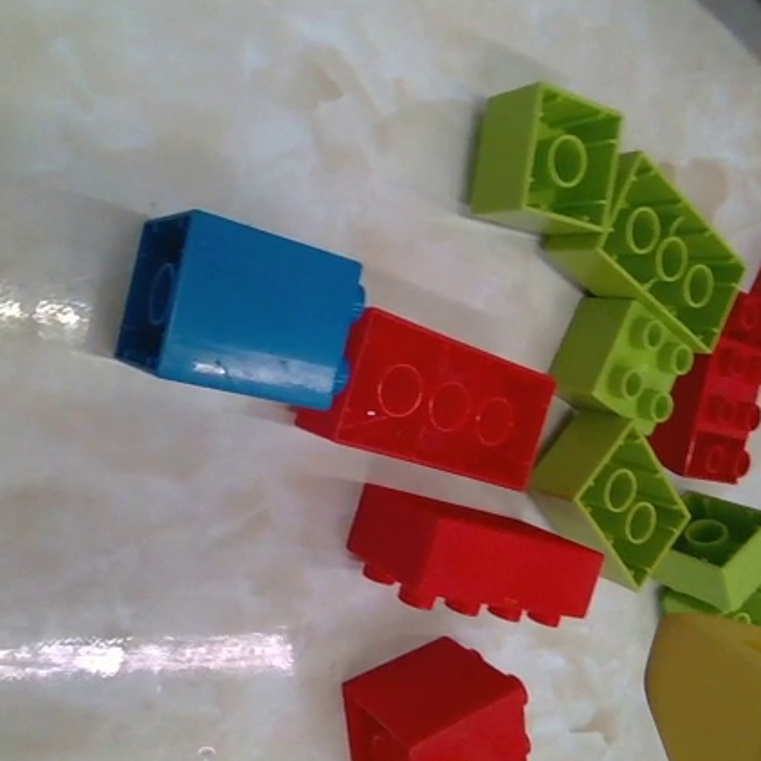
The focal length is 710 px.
### Relative to the blue brick at <242, 309>, is steering to the left a move toward or away from it?
A. toward B. away from
A

### If someone at the camera is told to take the rightmost of the two, which do they pick, the blue brick at <242, 309> or the red brick at <437, 399>?
A. the blue brick B. the red brick
B

